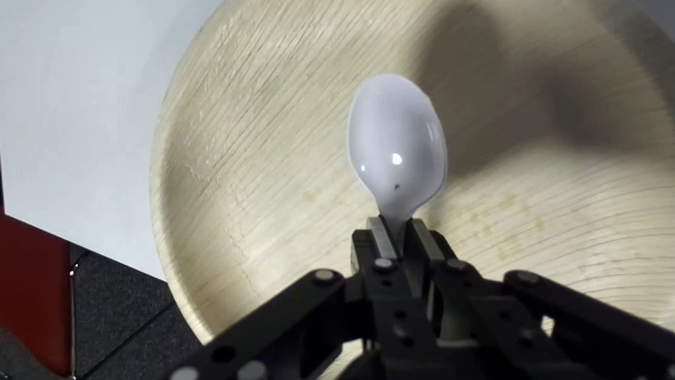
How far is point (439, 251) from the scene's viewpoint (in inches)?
5.56

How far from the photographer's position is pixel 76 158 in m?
0.26

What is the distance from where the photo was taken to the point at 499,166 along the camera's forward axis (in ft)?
0.65

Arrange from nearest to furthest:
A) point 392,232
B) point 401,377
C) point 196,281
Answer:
point 401,377, point 392,232, point 196,281

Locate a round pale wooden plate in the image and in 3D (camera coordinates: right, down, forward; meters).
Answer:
(217, 160), at (-0.068, -0.017, 0.231)

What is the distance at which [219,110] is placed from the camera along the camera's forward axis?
220 millimetres

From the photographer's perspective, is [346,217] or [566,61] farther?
[346,217]

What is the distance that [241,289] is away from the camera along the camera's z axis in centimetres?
24.6

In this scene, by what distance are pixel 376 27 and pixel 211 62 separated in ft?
0.27

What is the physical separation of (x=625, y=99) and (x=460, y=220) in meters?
0.08

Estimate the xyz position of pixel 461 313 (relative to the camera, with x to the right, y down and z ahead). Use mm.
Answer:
(31, 31, 107)

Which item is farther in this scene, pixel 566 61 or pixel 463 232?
pixel 463 232

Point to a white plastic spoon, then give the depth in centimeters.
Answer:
[396, 138], 16.6 centimeters

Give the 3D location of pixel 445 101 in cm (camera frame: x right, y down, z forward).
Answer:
(4.9, -4.0, 19.3)

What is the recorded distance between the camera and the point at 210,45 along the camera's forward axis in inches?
7.94

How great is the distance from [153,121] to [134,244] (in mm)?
88

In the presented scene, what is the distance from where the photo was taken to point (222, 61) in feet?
0.68

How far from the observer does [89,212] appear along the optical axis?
10.68 inches

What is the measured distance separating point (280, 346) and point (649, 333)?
0.279 feet
